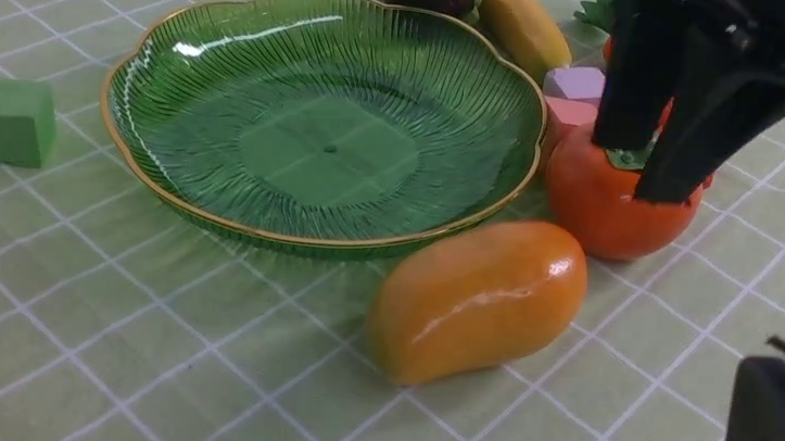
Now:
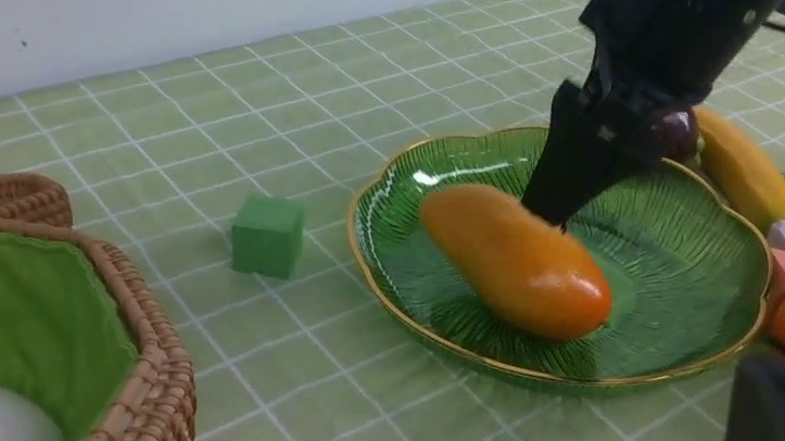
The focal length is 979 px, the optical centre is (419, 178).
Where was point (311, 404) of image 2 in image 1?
[75, 297]
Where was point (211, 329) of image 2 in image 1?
out of view
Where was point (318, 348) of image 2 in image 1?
[81, 237]
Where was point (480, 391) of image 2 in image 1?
[261, 265]
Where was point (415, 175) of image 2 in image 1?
[178, 46]
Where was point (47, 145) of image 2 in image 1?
out of view
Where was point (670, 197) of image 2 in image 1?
[449, 53]
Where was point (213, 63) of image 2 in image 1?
out of view
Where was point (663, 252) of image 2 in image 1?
[444, 109]
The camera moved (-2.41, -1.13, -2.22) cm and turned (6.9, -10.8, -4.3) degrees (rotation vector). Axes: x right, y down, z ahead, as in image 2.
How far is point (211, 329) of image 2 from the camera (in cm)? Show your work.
In image 1: out of view, so can't triangulate
Estimated depth ~ 55.2 cm
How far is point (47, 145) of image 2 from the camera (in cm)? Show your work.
In image 1: out of view, so can't triangulate
Estimated depth ~ 70.8 cm
